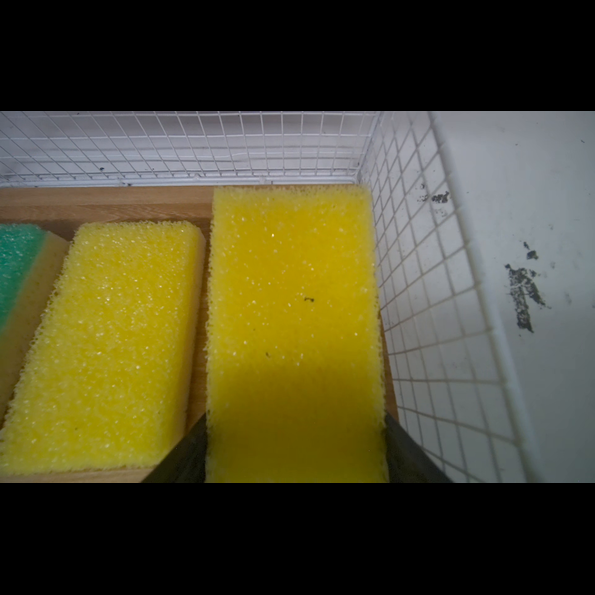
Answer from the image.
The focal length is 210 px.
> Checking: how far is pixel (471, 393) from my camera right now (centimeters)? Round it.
approx. 7 cm
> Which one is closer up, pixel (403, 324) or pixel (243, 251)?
pixel (243, 251)
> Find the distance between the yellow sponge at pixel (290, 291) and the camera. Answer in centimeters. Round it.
approx. 8 cm
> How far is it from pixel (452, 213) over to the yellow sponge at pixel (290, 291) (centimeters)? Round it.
approx. 6 cm
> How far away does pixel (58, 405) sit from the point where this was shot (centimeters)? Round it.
approx. 9 cm
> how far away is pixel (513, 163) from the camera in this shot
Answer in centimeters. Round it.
approx. 19 cm
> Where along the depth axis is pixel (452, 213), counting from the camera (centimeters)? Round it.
approx. 7 cm
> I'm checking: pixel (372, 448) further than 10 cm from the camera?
no
